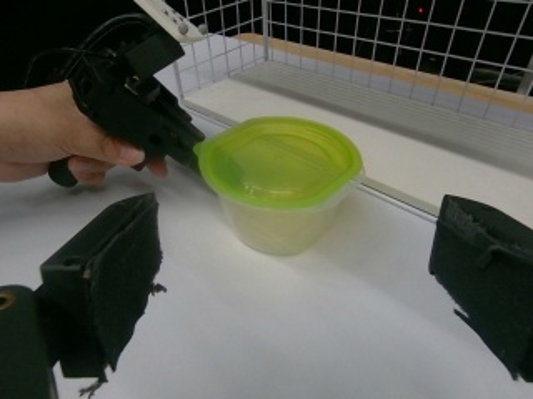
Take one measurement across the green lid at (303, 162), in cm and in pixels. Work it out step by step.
Real size ~ 10.4 cm
Edge pixels: (200, 162), (360, 162)
Size in the image = 360 - 200 = 160 px
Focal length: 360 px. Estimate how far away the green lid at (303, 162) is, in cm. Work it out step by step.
Depth = focal length * real size / size in the image = 360 * 10.4 / 160 = 23.4 cm
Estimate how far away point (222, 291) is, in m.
0.236
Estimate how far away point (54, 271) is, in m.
0.063
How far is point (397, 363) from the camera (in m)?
0.195
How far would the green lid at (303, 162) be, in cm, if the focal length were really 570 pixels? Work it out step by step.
Depth = focal length * real size / size in the image = 570 * 10.4 / 160 = 37.0 cm
